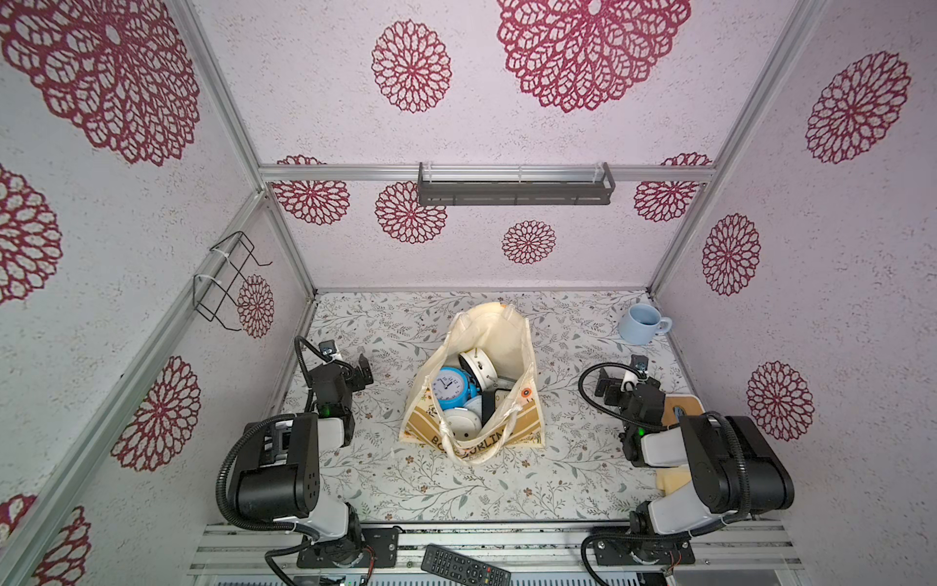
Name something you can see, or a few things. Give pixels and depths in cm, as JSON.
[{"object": "black remote control", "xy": [436, 559], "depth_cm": 72.3}]
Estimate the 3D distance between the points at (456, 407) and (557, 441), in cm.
28.3
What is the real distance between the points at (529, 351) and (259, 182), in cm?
81.1
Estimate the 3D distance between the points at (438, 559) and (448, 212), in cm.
86.4
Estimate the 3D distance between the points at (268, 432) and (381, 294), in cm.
77.3
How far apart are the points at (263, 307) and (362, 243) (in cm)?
34.0
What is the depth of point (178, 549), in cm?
71.7
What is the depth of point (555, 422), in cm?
93.6
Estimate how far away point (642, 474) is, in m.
0.854
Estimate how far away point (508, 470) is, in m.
0.859
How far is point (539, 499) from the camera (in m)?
0.819
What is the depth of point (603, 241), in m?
1.143
